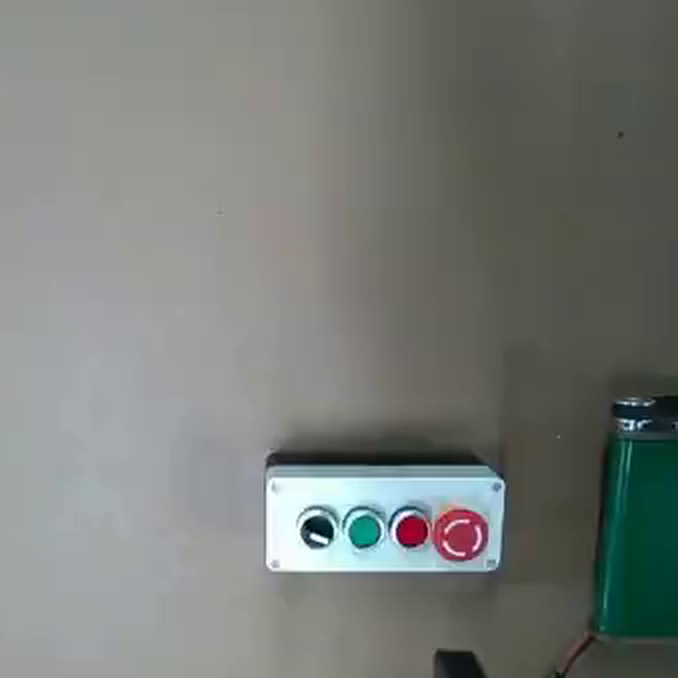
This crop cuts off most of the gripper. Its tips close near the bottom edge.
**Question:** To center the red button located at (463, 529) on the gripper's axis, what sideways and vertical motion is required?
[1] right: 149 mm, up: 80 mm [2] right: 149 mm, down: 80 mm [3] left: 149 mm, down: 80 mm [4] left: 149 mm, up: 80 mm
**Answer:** 2

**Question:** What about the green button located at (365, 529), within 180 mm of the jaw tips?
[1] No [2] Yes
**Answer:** 1

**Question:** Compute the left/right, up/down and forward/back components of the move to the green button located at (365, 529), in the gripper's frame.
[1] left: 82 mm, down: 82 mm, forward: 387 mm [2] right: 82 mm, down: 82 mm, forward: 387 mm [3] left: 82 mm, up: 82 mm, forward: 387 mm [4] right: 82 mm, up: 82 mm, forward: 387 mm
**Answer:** 2

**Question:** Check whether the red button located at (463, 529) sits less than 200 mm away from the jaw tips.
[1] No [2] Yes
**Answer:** 1

